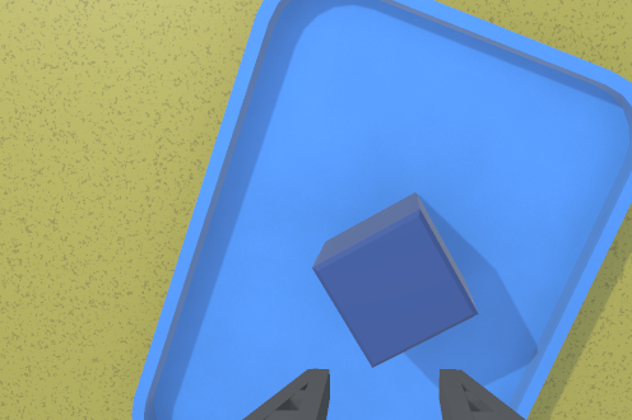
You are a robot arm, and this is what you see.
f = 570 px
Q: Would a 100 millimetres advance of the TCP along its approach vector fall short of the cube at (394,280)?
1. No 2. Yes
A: 1.
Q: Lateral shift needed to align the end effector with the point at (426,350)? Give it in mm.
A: right: 16 millimetres
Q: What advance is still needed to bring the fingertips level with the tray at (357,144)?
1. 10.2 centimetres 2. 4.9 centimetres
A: 1.
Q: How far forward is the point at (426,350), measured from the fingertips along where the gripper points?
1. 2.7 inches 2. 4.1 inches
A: 2.
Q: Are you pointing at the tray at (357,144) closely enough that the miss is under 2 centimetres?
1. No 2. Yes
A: 1.
